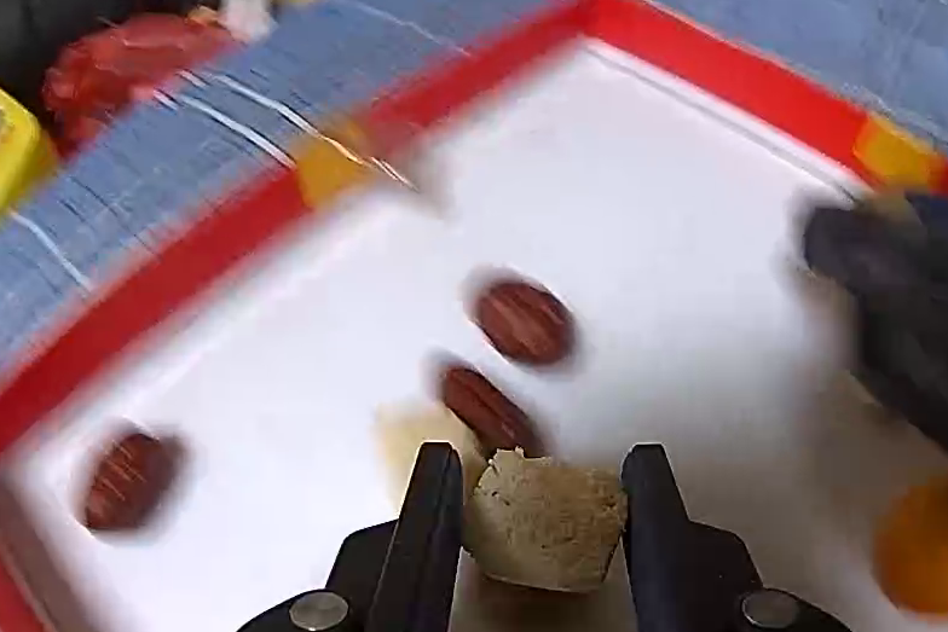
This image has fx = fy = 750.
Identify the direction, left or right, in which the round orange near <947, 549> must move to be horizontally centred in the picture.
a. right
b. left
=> b
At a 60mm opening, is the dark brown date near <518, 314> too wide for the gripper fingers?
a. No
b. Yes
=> a
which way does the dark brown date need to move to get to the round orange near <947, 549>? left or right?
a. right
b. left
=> a
